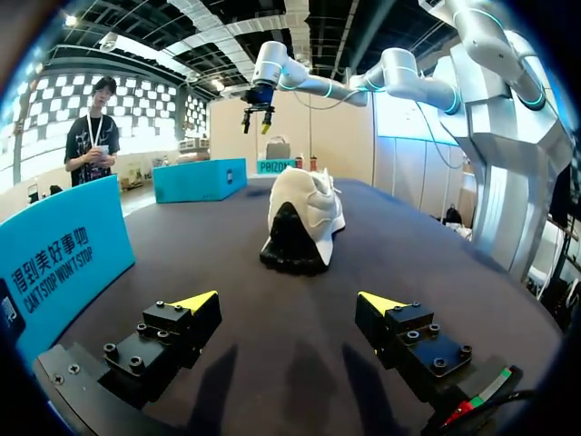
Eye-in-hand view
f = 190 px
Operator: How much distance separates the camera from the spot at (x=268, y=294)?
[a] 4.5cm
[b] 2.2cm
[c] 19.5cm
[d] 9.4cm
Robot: [c]
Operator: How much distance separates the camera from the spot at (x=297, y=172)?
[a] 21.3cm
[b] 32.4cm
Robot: [a]
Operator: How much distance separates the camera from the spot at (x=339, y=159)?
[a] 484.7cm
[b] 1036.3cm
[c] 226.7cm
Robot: [c]
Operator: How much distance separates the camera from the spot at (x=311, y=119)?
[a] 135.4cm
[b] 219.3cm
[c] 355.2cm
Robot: [b]
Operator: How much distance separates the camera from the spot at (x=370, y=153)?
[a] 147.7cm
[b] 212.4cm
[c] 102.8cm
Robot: [b]
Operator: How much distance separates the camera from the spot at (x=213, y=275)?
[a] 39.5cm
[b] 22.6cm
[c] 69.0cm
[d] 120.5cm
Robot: [b]
